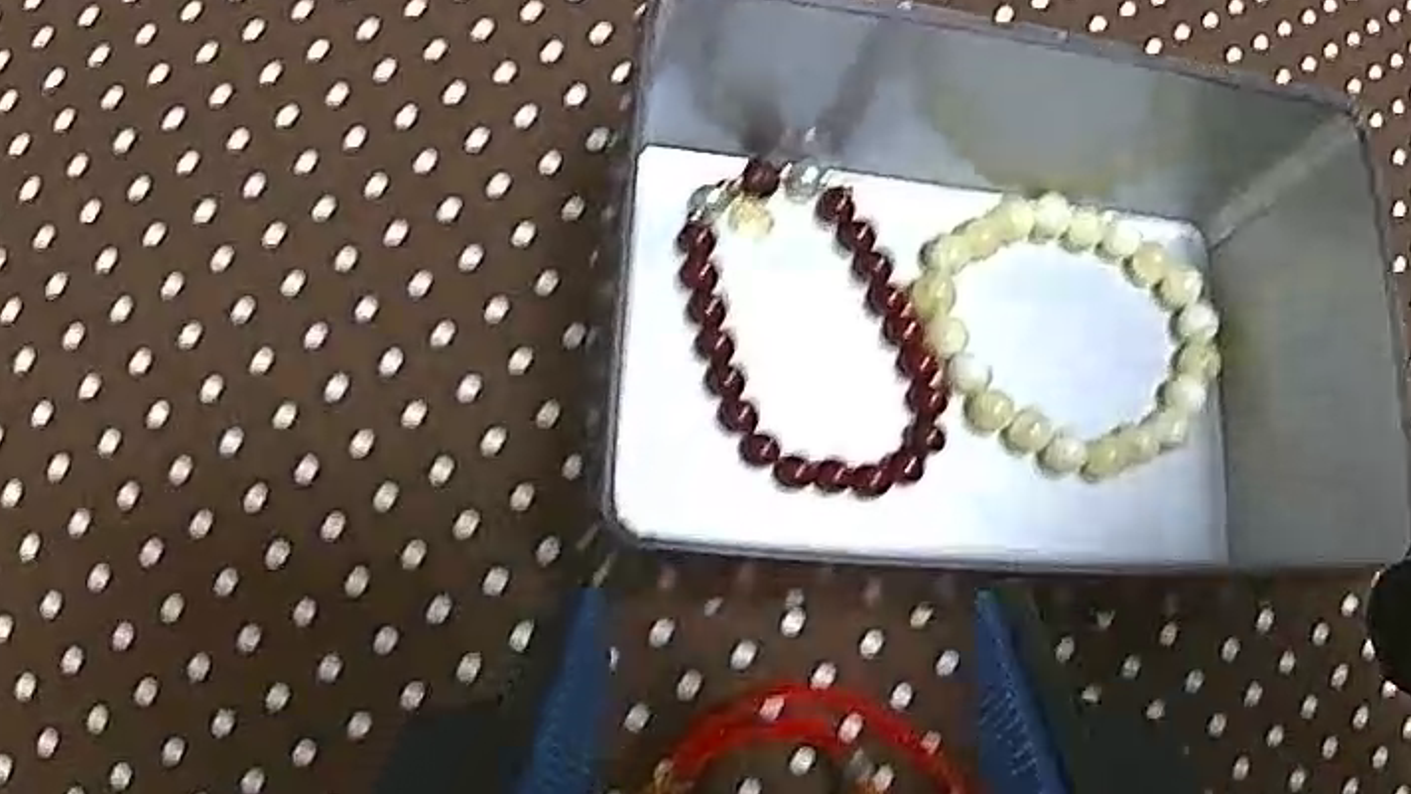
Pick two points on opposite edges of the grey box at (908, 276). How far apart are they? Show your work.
Physical span ≈ 15.3 cm
Edges: (617, 261), (1396, 303)
Span in the image = √((1396 − 617)² + (303 − 261)²) = 780 px
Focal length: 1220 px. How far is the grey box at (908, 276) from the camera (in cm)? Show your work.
Distance = focal length × physical span ÷ span in the image = 1220 × 15.3 ÷ 780 = 23.9 cm
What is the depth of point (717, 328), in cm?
23.9
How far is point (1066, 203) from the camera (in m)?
0.263
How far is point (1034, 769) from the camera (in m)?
0.088
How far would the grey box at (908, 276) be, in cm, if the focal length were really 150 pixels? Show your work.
Distance = focal length × physical span ÷ span in the image = 150 × 15.3 ÷ 780 = 2.9 cm
